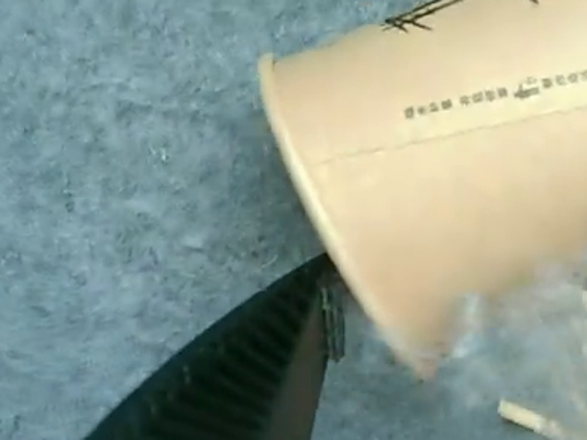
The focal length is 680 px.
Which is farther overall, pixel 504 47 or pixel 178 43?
pixel 178 43

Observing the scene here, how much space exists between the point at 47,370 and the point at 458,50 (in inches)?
6.36

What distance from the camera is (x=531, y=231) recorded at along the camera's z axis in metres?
0.112

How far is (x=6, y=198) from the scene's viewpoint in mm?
196

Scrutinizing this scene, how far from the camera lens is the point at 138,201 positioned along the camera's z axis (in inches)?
7.49

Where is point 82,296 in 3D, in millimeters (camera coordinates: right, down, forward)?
(-59, 21, 204)

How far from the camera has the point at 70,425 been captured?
221mm

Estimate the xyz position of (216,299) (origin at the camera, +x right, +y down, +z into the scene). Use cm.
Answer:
(-2.2, 2.2, 19.8)

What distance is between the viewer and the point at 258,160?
18.1 cm

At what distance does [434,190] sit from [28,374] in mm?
155

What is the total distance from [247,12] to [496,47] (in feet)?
0.254

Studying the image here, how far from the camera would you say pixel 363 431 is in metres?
0.210

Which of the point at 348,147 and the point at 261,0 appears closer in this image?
the point at 348,147

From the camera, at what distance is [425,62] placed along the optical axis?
110 mm

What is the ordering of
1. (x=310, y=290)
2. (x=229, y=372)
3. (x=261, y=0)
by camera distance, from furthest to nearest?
1. (x=261, y=0)
2. (x=310, y=290)
3. (x=229, y=372)

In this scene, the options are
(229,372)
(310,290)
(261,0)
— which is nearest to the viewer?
(229,372)

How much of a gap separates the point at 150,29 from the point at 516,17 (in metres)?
0.097

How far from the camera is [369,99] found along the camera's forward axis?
111 mm

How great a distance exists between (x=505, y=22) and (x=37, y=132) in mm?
129

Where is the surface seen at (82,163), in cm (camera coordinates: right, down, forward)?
(-5.6, -1.5, 18.9)

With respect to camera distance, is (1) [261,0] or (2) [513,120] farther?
(1) [261,0]

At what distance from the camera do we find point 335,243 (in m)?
0.111
